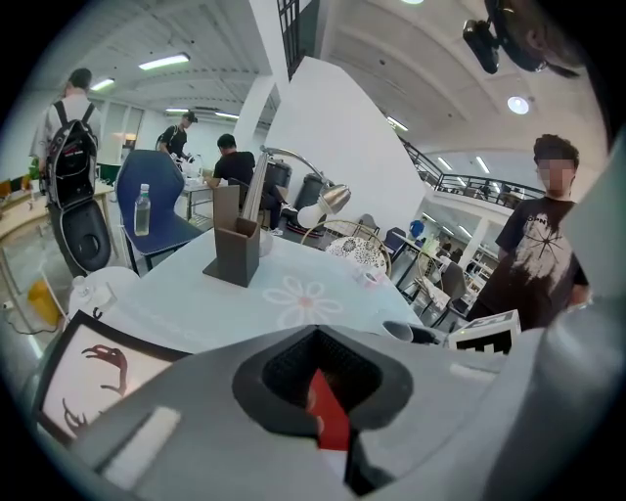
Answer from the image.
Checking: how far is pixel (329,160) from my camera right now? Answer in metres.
The depth is 2.573 m.
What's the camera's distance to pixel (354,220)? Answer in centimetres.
Close to 312.1 cm.
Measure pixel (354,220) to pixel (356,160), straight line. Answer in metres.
Estimated: 1.238 m.
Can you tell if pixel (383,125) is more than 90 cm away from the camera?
yes
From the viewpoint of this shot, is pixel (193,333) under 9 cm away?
no
